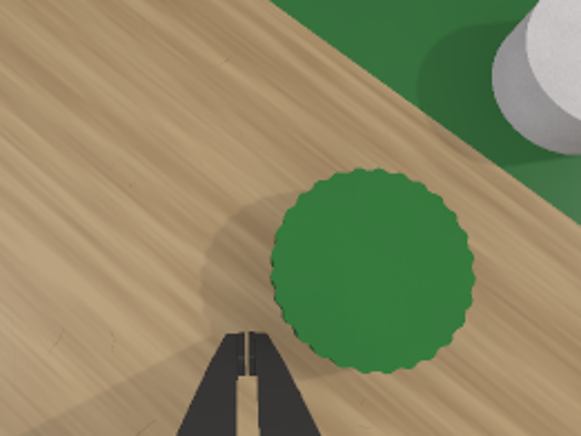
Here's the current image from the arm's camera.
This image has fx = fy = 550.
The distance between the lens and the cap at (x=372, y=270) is 0.163m.
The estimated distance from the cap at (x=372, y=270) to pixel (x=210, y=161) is 0.067m.
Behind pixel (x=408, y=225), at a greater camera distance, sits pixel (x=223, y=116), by 0.025m.
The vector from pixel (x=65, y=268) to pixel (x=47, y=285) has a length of 0.008m.
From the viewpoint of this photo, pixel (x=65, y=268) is 0.179m away.
